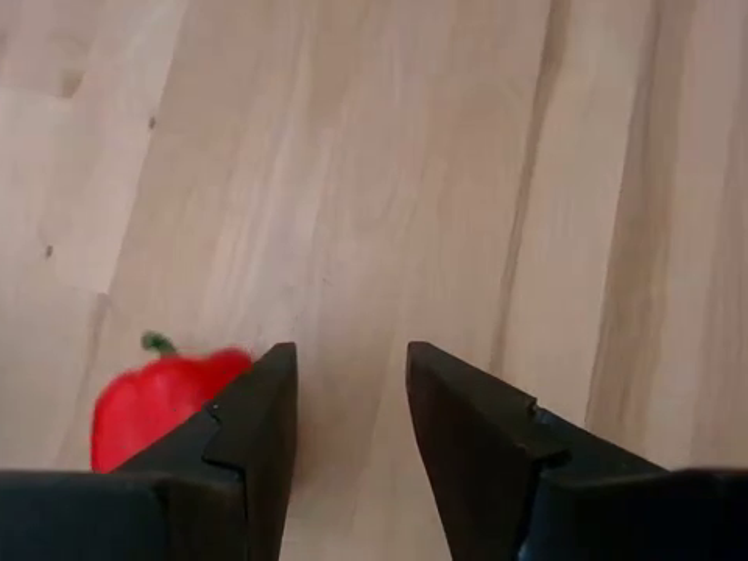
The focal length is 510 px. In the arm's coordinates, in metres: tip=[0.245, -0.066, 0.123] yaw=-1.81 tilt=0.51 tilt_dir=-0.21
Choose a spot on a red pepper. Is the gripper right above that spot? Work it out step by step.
Red pepper: at (153, 396)
Going straight down, the gripper lands at: (333, 370)
Error right in the image ≈ -0.066 m
Error up in the image ≈ -0.008 m
Image right, in the arm's axes = (cos(yaw), sin(yaw)) = (cos(-1.81), sin(-1.81)) = (-0.237, -0.972)
Image up, in the arm's axes = (-sin(yaw), cos(yaw)) = (0.972, -0.237)
Move = error right * image right + error up * image up = -0.066 * (-0.237, -0.972) + (-0.008) * (0.972, -0.237) = (0.008, 0.066) m
Goal = tip + move = (0.245, -0.066) + (0.008, 0.066) = (0.253, 0.000) m
Length of the move = sqrt(0.008^2 + 0.066^2) = 0.066 m
Lined up (within 0.02 m)? 0.066 >= 0.02, so no
